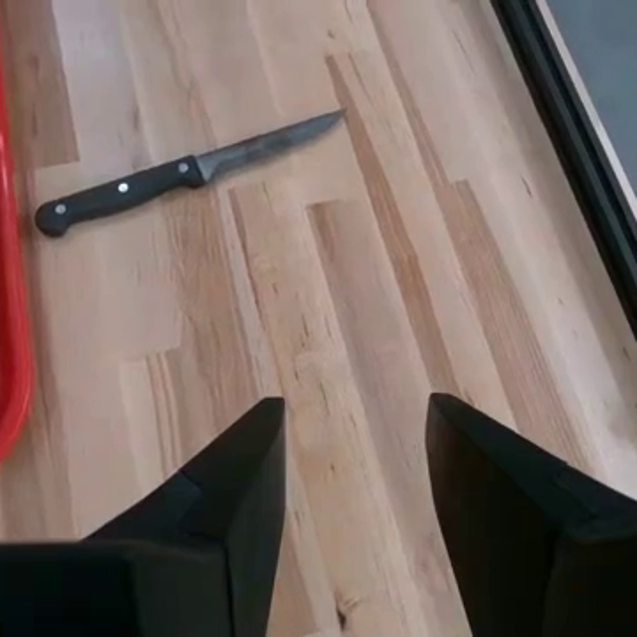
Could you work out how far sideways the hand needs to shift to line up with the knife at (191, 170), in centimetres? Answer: 7.9 centimetres left.
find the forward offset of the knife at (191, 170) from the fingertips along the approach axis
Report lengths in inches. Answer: Roughly 10.9 inches.
